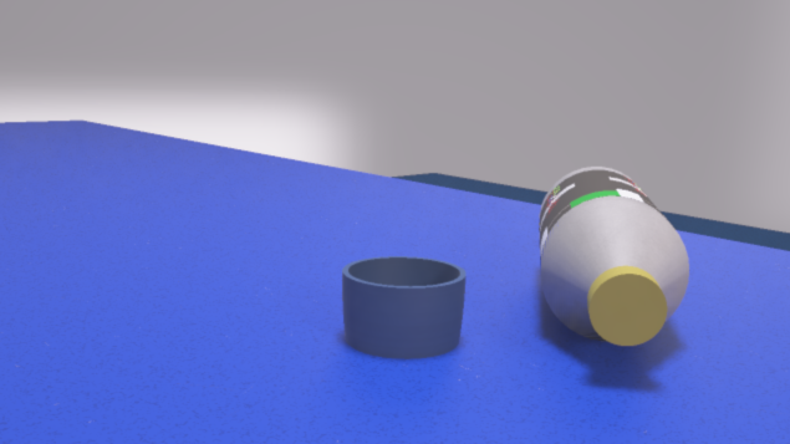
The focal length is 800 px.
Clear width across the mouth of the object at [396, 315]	5.2 cm
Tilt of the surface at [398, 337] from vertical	4°
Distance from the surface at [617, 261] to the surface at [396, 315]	9.6 cm
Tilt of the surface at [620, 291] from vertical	0°
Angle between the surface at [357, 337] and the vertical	6°
